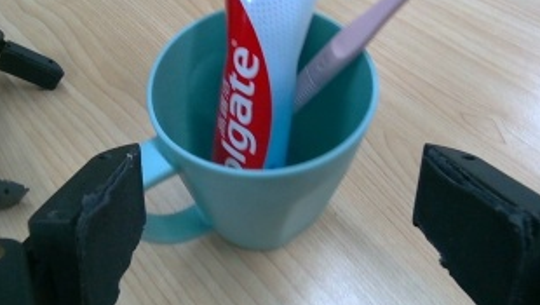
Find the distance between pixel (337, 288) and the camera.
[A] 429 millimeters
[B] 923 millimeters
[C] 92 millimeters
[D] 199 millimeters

D

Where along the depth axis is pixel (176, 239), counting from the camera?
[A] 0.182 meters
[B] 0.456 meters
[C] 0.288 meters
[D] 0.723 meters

A

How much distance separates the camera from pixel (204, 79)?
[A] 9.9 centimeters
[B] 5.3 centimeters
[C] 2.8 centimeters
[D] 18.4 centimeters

D

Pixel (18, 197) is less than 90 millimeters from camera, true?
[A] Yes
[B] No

B

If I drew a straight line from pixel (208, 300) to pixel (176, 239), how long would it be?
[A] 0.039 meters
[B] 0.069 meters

A

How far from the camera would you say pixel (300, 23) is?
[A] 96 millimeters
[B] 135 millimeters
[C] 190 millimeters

B

